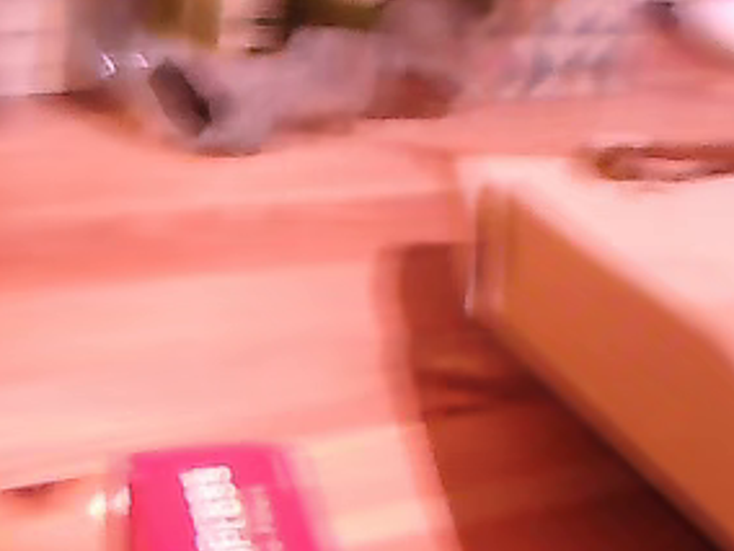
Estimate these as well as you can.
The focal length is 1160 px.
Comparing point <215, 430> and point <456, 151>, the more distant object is point <456, 151>.
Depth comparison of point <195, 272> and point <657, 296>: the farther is point <195, 272>.
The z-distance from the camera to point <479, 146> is 56.2 cm.
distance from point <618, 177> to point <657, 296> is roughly 17.9 cm
